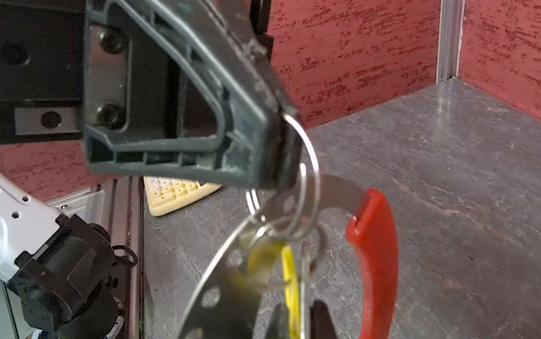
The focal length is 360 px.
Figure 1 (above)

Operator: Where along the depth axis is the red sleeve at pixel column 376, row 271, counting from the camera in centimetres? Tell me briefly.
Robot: About 11.9 centimeters from the camera.
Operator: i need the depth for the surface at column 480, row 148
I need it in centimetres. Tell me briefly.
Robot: Looks like 59.8 centimeters.
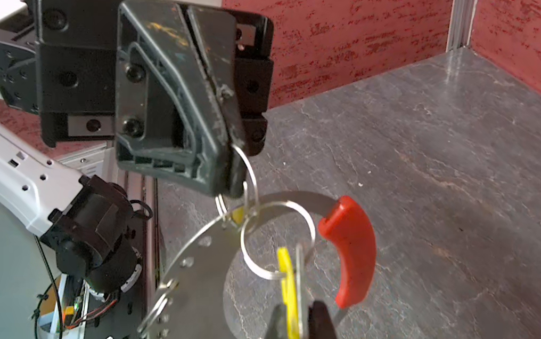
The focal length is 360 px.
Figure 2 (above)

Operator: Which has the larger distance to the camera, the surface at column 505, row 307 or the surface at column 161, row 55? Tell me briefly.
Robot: The surface at column 505, row 307, I'd say.
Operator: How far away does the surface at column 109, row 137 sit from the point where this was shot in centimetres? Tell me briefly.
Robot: It's 17.5 centimeters away.
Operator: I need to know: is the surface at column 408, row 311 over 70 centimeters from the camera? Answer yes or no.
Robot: no
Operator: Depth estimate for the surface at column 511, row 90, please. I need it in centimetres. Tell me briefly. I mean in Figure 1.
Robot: About 68.6 centimeters.
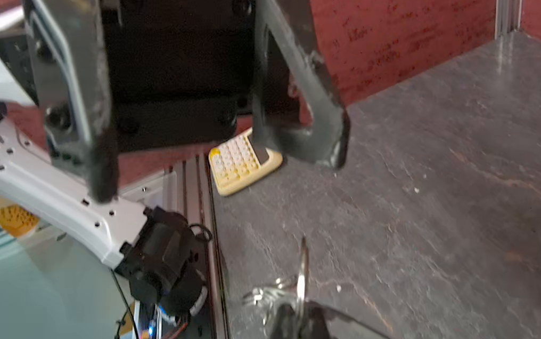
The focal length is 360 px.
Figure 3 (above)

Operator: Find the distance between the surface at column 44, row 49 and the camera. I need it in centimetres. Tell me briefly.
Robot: I'd estimate 11.7 centimeters.
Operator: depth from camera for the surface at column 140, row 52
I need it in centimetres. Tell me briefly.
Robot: It's about 14.3 centimeters away.
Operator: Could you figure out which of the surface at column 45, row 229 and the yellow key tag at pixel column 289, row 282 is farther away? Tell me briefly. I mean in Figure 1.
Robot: It's the surface at column 45, row 229.
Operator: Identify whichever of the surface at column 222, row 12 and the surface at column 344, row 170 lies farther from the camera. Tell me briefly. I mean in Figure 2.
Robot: It would be the surface at column 344, row 170.
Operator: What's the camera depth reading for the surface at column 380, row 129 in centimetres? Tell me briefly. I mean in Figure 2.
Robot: It's roughly 64.1 centimeters from the lens.
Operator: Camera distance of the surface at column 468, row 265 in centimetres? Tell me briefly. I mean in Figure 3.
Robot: About 44.3 centimeters.
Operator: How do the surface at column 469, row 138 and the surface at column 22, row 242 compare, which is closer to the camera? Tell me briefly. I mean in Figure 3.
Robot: Pretty sure it's the surface at column 469, row 138.
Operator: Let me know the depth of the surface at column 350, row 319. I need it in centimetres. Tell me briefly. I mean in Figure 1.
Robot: The camera is 42.7 centimeters from the surface at column 350, row 319.
